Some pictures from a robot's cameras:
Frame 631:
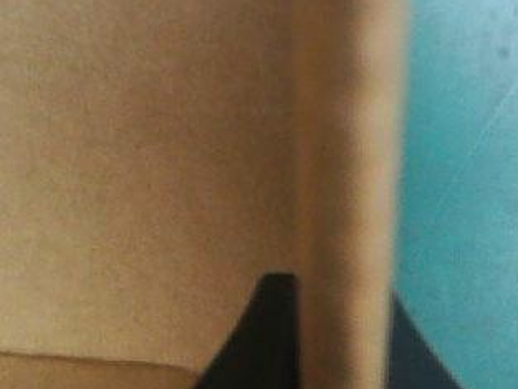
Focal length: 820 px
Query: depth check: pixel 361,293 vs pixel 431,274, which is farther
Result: pixel 431,274
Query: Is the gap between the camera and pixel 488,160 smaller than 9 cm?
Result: no
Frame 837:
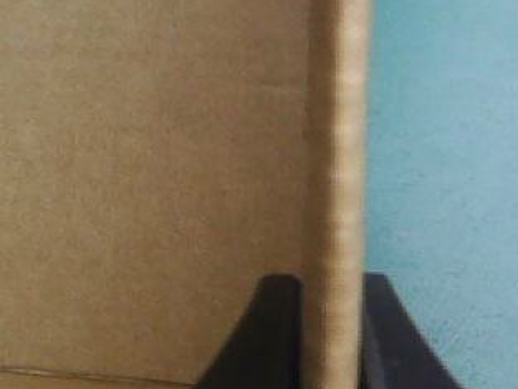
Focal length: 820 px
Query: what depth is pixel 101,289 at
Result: 18.4 cm
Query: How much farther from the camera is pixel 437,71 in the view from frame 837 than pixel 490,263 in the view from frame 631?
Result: 25.1 cm
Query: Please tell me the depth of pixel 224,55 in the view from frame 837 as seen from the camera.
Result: 16.6 cm
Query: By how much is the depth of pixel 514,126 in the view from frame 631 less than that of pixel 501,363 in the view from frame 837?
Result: 21.2 cm
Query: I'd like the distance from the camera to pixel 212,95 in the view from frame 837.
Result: 16.9 cm
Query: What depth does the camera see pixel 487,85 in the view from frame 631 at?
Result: 17.2 cm
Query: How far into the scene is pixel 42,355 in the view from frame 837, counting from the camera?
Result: 18.9 cm
